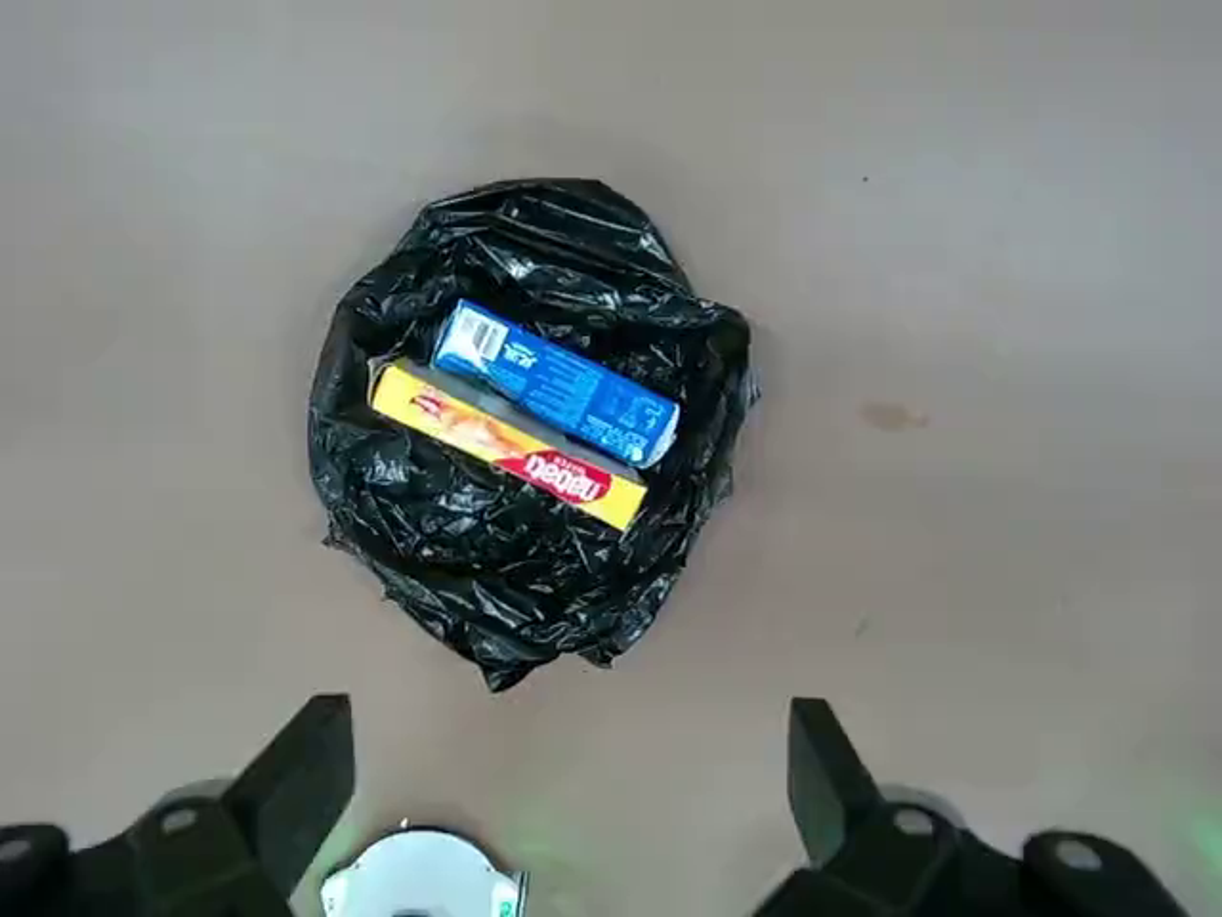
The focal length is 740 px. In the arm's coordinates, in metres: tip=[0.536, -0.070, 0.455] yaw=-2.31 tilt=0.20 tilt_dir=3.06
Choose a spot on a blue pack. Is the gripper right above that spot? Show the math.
Blue pack: at (554, 386)
Where the gripper would land: (544, 386)
Offset right in the picture ≈ 0.008 m
Offset up in the picture ≈ 0.000 m
Picture right, in the arm's axes = (cos(yaw), sin(yaw)) = (cos(-2.31), sin(-2.31)) = (-0.674, -0.739)
Picture up, in the arm's axes = (-sin(yaw), cos(yaw)) = (0.739, -0.674)
Move = offset right × picture right + offset up × picture up = 0.008 × (-0.674, -0.739) + 0.000 × (0.739, -0.674) = (-0.005, -0.006) m
Goal = tip + move = (0.536, -0.070) + (-0.005, -0.006) = (0.531, -0.076) m
Distance to move = √((-0.005)² + (-0.006)²) = 0.008 m
Lined up (within 0.02 m)? 0.008 < 0.02, so yes
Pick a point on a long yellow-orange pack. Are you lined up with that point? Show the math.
Long yellow-orange pack: at (506, 446)
Where the gripper would land: (544, 386)
Offset right in the picture ≈ -0.026 m
Offset up in the picture ≈ -0.035 m
Picture right, in the arm's axes = (cos(yaw), sin(yaw)) = (cos(-2.31), sin(-2.31)) = (-0.674, -0.739)
Picture up, in the arm's axes = (-sin(yaw), cos(yaw)) = (0.739, -0.674)
Move = offset right × picture right + offset up × picture up = -0.026 × (-0.674, -0.739) + (-0.035) × (0.739, -0.674) = (-0.008, 0.043) m
Goal = tip + move = (0.536, -0.070) + (-0.008, 0.043) = (0.528, -0.027) m
Distance to move = √((-0.008)² + 0.043²) = 0.044 m
Lined up (within 0.02 m)? 0.044 ≥ 0.02, so no
